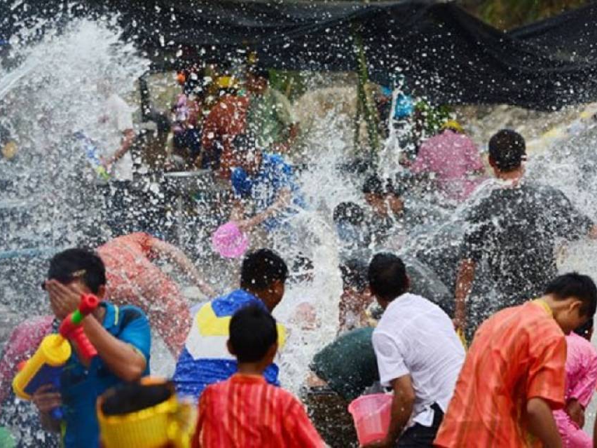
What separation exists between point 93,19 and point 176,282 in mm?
4936

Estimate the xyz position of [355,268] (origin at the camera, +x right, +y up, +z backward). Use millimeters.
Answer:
(348, -273, -15978)

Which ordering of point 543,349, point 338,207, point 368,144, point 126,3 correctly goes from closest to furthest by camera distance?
point 543,349, point 338,207, point 126,3, point 368,144

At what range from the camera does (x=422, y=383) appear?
10752 mm

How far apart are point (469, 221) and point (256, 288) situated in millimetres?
3434

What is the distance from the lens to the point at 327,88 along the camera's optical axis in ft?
110

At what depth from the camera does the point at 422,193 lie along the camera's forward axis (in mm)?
20956

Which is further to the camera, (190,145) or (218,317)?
(190,145)

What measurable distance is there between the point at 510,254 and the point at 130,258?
2.00 meters

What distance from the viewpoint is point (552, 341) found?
9237mm

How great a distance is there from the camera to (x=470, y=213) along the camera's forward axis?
14.2 m

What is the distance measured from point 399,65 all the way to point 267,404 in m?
15.9

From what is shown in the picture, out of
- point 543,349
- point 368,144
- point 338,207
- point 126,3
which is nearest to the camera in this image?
point 543,349

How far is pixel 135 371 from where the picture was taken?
8.78 m

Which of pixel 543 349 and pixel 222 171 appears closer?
pixel 543 349

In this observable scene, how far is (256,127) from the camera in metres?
25.4

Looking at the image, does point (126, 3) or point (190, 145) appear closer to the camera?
point (126, 3)

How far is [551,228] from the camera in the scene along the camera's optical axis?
13.7m

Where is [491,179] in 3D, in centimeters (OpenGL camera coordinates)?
(122, 28, -1660)

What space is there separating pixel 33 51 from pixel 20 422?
9070mm

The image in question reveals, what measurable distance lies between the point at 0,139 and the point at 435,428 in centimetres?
1046

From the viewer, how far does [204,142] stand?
1016 inches

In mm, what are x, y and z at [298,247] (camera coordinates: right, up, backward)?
(3, -180, -19844)
